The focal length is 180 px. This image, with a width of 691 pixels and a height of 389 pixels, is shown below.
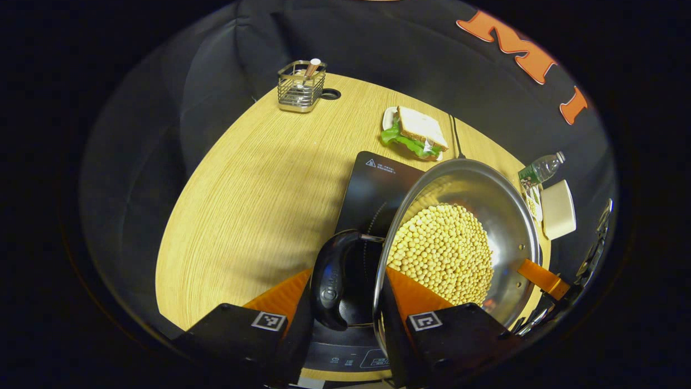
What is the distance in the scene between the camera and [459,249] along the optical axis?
7.07 inches

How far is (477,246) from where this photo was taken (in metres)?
0.19

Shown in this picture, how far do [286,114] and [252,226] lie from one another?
0.23 m

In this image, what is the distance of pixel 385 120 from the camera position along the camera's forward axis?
0.961 ft

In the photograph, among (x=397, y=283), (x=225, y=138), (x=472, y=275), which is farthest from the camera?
(x=225, y=138)

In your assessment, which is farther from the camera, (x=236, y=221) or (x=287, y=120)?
(x=287, y=120)

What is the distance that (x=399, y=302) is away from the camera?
85 millimetres

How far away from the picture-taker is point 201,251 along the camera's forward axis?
0.17 meters

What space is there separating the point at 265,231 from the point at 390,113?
31.6 centimetres

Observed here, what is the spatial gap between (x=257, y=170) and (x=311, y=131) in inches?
4.43

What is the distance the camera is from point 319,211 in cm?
22.0

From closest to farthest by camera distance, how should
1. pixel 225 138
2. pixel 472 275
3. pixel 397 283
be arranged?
pixel 397 283, pixel 472 275, pixel 225 138

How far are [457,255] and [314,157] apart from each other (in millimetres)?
247

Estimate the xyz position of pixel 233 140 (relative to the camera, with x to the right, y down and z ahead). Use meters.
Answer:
(-0.188, -0.102, 0.246)

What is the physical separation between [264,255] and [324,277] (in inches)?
4.72

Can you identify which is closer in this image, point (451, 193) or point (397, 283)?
point (397, 283)

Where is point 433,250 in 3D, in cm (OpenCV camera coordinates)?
(9.7, 7.1, 17.2)

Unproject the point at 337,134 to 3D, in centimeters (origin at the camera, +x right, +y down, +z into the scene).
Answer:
(-1.3, -11.1, 27.7)

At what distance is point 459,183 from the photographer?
175 millimetres

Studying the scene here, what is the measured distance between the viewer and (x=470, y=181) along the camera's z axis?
0.17 m

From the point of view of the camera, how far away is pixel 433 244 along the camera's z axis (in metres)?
0.17

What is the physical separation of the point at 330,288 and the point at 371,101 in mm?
383

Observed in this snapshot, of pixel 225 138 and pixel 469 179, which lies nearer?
pixel 469 179
